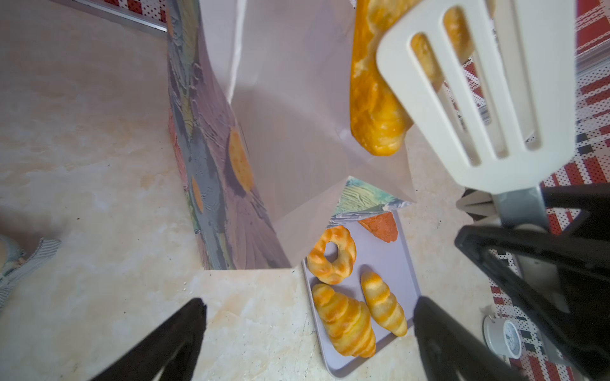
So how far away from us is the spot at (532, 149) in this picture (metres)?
0.084 m
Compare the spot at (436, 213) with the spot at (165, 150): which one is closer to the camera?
the spot at (165, 150)
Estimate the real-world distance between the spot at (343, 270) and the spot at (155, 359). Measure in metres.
0.344 m
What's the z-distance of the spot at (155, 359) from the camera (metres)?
0.069 m
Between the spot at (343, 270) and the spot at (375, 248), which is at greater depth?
the spot at (375, 248)
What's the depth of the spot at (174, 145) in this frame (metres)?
0.306 m
